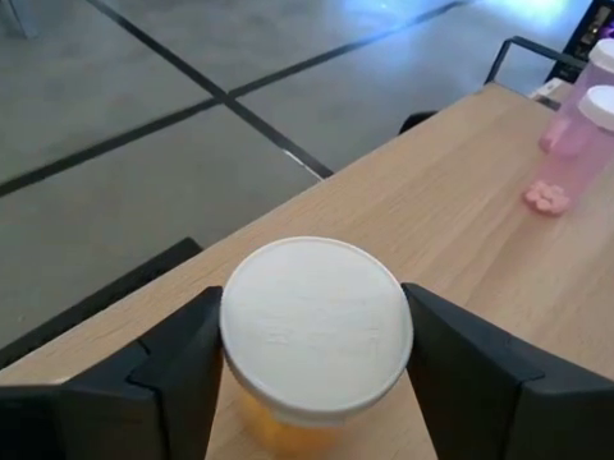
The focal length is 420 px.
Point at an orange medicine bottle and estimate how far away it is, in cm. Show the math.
Position in the image: (314, 325)
Opposite edges: (236, 268), (371, 405)
Apparent size = √((371 - 236)² + (405 - 268)²) = 192 px
Actual size ≈ 4.3 cm
Depth = focal length · actual size / apparent size = 420 · 4.3 / 192 = 9.4 cm
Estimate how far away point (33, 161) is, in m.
1.682
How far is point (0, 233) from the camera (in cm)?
142.8
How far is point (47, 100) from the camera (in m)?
1.962
